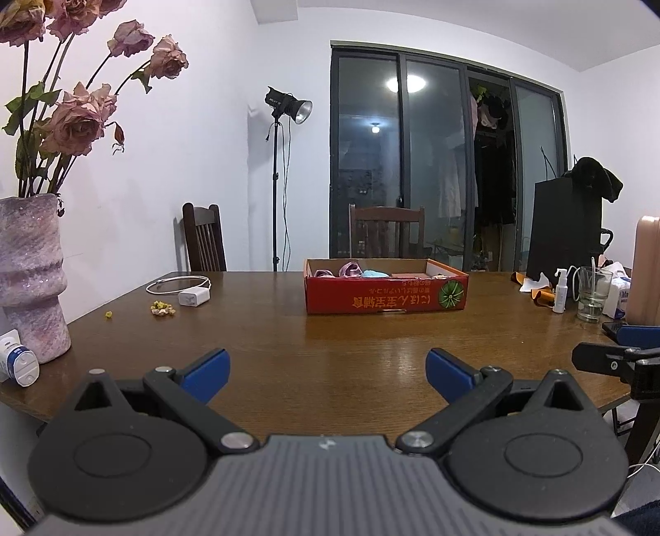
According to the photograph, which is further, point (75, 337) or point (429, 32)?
point (429, 32)

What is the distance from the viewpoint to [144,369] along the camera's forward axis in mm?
336

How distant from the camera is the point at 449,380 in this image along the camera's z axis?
114mm

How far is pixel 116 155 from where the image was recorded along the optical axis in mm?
591

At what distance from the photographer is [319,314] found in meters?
0.571

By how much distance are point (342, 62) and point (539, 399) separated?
8.809 ft

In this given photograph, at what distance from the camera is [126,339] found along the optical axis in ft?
1.363

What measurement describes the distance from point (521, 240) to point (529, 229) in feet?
0.454

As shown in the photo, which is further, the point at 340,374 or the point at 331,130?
the point at 331,130

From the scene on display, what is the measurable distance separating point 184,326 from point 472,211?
7.897 ft

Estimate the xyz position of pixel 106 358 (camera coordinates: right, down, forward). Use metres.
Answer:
(-0.322, 0.119, 0.349)

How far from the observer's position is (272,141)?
6.784 ft

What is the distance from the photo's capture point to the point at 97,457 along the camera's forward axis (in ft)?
0.137

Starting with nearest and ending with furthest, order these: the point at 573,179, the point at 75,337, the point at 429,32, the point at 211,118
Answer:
the point at 75,337
the point at 573,179
the point at 211,118
the point at 429,32

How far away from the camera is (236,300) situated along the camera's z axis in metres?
0.653

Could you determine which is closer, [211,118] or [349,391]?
[349,391]

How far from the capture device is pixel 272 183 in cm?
214.1

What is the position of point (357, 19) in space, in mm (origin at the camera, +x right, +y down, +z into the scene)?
(231, -2106, 1877)

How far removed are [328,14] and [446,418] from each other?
111.44 inches

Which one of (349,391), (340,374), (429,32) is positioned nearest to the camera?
(349,391)

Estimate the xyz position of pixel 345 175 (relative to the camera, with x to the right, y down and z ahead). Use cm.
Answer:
(12.4, -77.6, 229.4)

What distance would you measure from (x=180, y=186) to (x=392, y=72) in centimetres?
204.0

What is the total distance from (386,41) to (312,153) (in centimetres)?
118.2
